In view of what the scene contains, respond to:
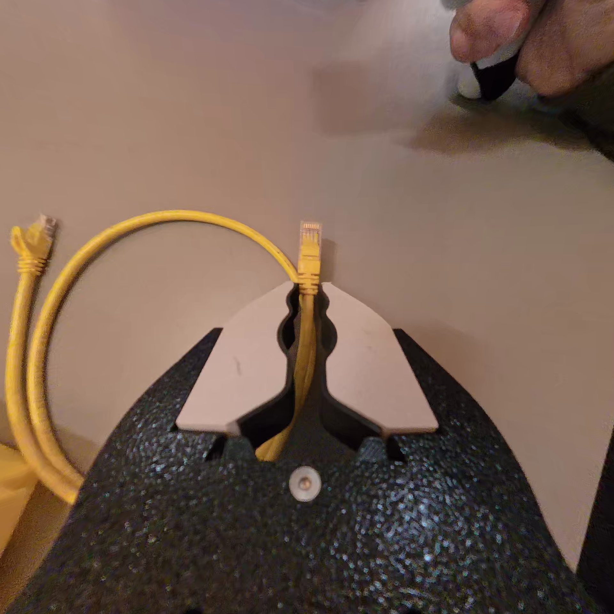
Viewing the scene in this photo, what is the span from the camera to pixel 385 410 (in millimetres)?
67

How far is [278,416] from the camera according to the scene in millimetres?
71

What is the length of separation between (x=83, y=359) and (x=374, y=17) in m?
0.31

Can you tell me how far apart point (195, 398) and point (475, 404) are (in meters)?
0.07

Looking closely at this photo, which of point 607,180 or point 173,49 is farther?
point 173,49

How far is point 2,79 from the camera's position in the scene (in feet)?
0.64

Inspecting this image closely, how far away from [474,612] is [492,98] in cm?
23.9

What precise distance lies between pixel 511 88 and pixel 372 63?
0.314 ft

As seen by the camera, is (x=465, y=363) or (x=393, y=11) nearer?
(x=465, y=363)

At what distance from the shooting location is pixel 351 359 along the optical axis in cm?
8.2

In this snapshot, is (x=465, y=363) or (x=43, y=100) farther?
(x=43, y=100)

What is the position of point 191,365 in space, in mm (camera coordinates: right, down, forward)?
(-36, 18, 79)

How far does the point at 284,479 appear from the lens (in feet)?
0.16

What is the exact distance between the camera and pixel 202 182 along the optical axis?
0.567ft

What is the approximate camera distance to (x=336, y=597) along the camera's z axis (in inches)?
1.45

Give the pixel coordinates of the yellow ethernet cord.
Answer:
(307, 332)

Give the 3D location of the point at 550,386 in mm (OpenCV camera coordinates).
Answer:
(133, 43, 141)

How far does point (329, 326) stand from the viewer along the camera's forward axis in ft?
0.32
